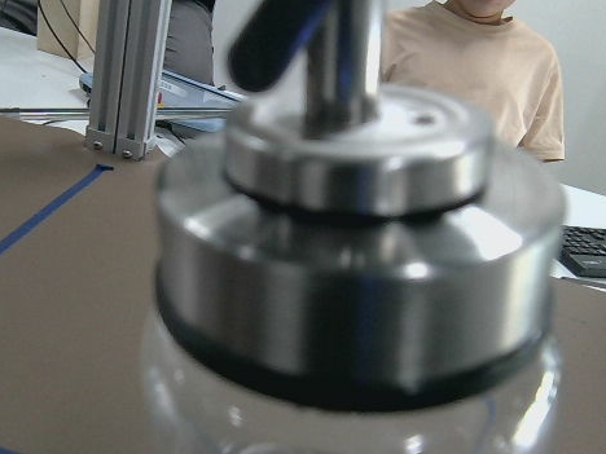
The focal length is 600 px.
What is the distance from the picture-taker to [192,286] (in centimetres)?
30.4

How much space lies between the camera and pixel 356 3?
12.74 inches

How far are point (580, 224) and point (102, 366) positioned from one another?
0.97 meters

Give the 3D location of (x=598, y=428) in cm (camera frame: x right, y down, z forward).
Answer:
(21.3, 14.6, 44.2)

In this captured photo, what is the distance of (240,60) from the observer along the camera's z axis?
0.936 ft

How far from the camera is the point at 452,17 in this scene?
1.47 metres

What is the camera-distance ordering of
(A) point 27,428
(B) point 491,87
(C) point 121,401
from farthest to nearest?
1. (B) point 491,87
2. (C) point 121,401
3. (A) point 27,428

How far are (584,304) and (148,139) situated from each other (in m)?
0.47

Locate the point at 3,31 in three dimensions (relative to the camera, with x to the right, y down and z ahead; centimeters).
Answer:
(-66.9, -43.7, 130.6)

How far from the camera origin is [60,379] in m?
0.35

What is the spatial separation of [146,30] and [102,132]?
0.387ft

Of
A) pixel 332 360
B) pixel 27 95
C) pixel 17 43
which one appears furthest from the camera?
pixel 17 43

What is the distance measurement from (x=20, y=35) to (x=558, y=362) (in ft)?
4.25

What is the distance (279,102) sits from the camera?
392mm

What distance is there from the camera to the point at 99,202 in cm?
54.2

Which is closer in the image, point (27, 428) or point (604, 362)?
point (27, 428)

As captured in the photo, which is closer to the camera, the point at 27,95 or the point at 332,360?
the point at 332,360

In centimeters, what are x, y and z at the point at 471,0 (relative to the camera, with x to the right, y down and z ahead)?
(39.1, -52.6, 142.0)

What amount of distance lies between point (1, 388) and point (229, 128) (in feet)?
0.67

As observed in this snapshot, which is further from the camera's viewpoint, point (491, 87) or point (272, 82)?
point (491, 87)

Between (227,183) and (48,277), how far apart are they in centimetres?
17.4

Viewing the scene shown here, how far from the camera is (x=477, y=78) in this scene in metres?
1.43

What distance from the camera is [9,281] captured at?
414 mm
